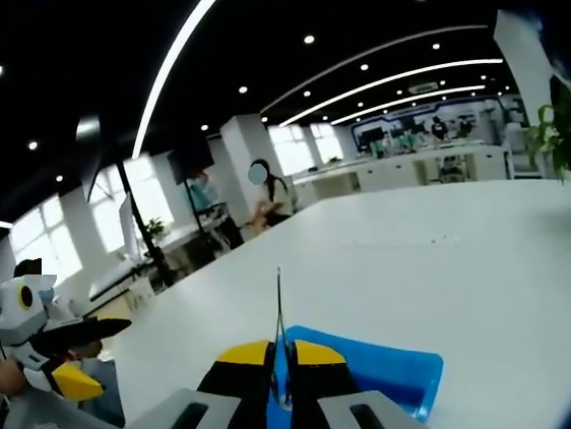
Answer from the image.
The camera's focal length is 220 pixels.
Checking pixel (x=290, y=95) against pixel (x=98, y=180), the farther from the camera turns out to be pixel (x=290, y=95).
In this image, the depth of pixel (x=276, y=243) is roughly 0.7 m.
The distance from the camera to pixel (x=220, y=166) minus the distance to pixel (x=169, y=168) comes out to 0.6 m.
Of pixel (x=433, y=258) and pixel (x=204, y=163), nearest the camera position is pixel (x=433, y=258).
A straight line from pixel (x=290, y=95) to pixel (x=433, y=258) would be 4.5 m long.
Between pixel (x=276, y=243) and pixel (x=204, y=163), the distance is 1.3 m.
